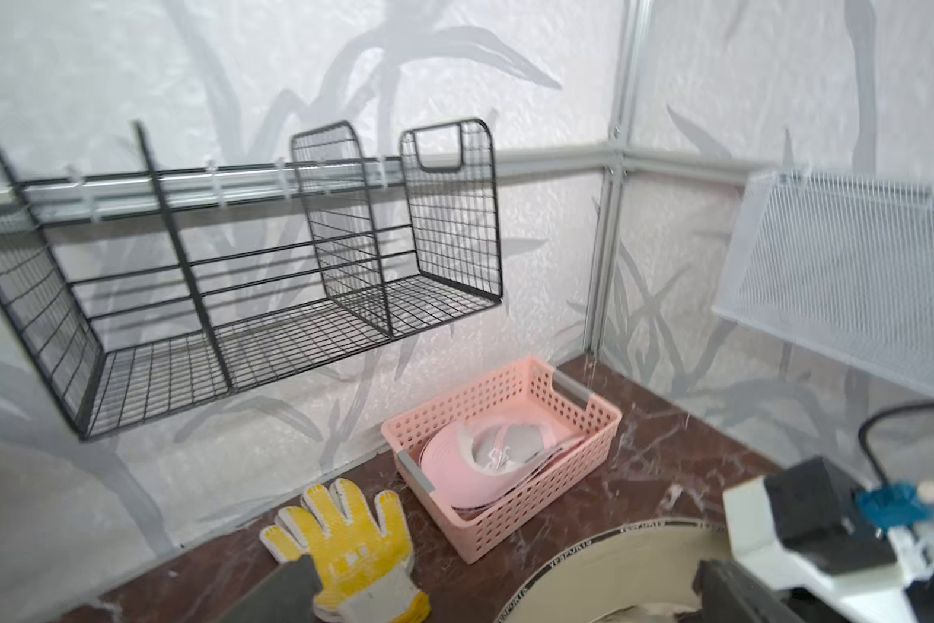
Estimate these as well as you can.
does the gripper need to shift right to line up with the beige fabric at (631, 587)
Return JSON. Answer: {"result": true}
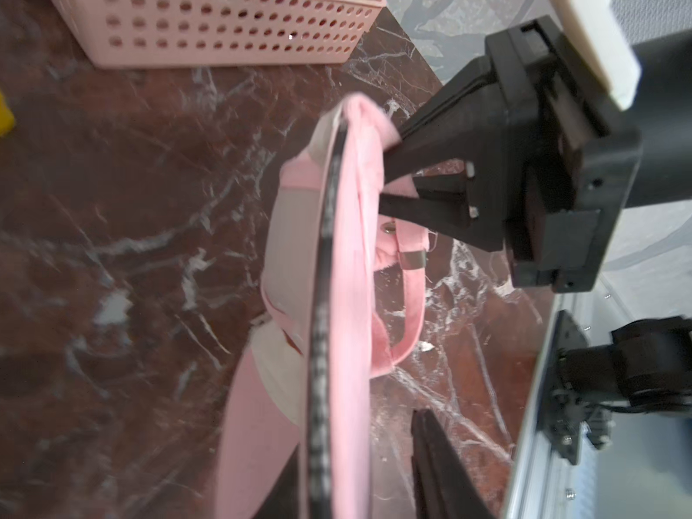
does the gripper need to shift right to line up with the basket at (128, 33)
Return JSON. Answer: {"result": false}
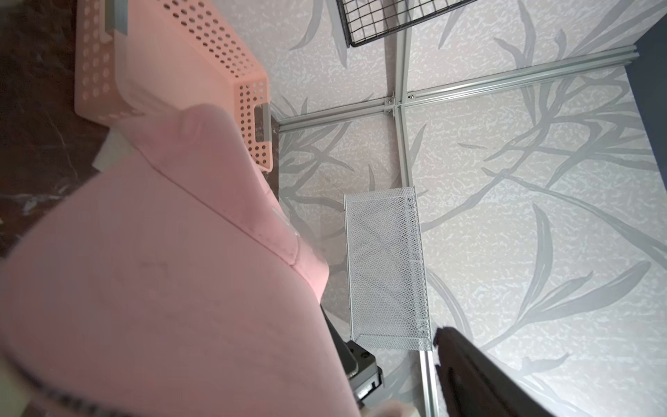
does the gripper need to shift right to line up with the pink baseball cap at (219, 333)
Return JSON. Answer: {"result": false}
